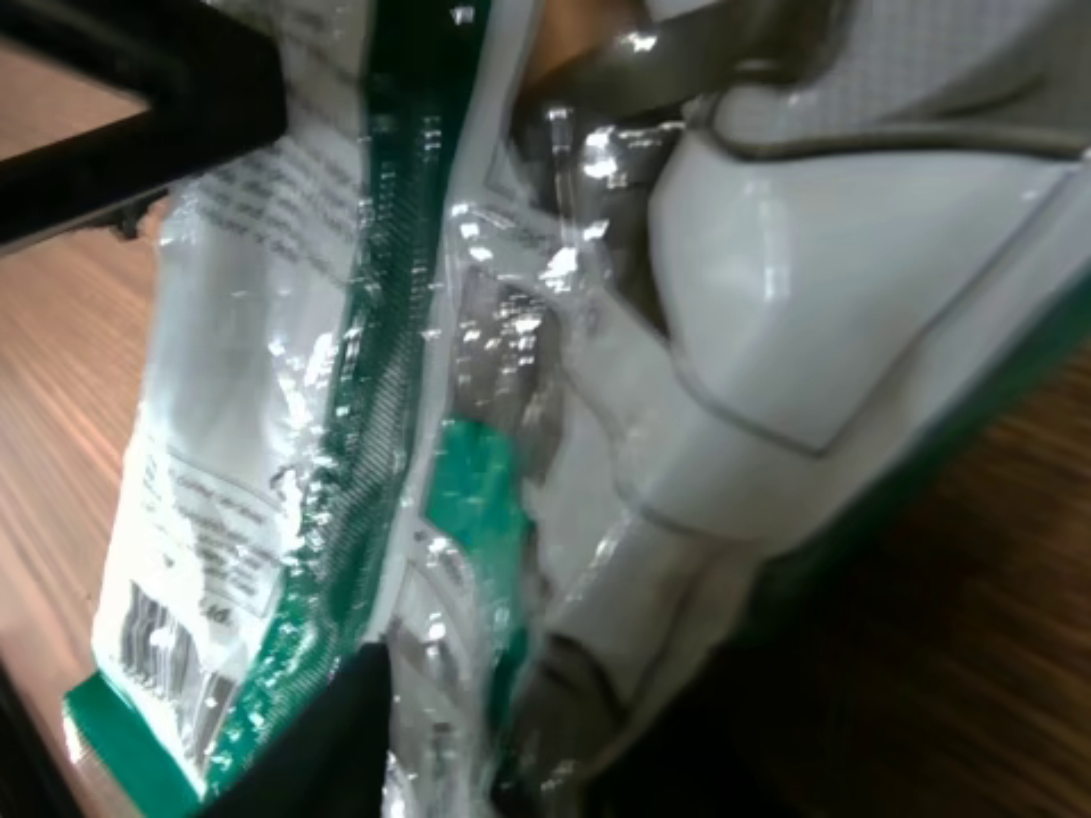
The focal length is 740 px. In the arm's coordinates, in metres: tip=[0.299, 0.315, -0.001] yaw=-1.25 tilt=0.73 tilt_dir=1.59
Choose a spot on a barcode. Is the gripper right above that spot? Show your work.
Barcode: pixel (194, 689)
Where the gripper would land: (500, 677)
Error right in the picture: about -0.077 m
Error up in the picture: about -0.035 m
Picture right, in the arm's axes = (cos(yaw), sin(yaw)) = (cos(-1.25), sin(-1.25)) = (0.315, -0.949)
Picture up, in the arm's axes = (-sin(yaw), cos(yaw)) = (0.949, 0.315)
Move = error right * picture right + error up * picture up = -0.077 * (0.315, -0.949) + (-0.035) * (0.949, 0.315) = (-0.057, 0.062) m
Goal = tip + move = (0.299, 0.315) + (-0.057, 0.062) = (0.242, 0.377) m
Length of the move = sqrt((-0.057)^2 + 0.062^2) = 0.084 m
Lined up (within 0.02 m)? 0.084 >= 0.02, so no
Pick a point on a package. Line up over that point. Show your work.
Package: pixel (648, 257)
Where the gripper would land: (500, 677)
Error right in the picture: about 0.020 m
Error up in the picture: about 0.053 m
Picture right, in the arm's axes = (cos(yaw), sin(yaw)) = (cos(-1.25), sin(-1.25)) = (0.315, -0.949)
Picture up, in the arm's axes = (-sin(yaw), cos(yaw)) = (0.949, 0.315)
Move = error right * picture right + error up * picture up = 0.020 * (0.315, -0.949) + 0.053 * (0.949, 0.315) = (0.057, -0.002) m
Goal = tip + move = (0.299, 0.315) + (0.057, -0.002) = (0.356, 0.313) m
Length of the move = sqrt(0.057^2 + (-0.002)^2) = 0.057 m
Lined up before the move (within 0.02 m)? 0.057 >= 0.02, so no
